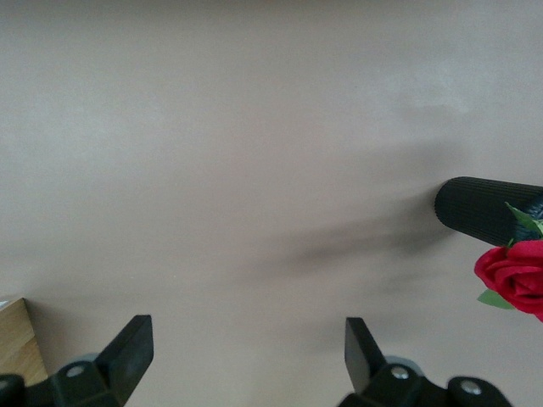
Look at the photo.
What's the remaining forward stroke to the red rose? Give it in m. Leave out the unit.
0.083
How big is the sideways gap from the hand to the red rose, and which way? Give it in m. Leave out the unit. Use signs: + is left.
-0.194
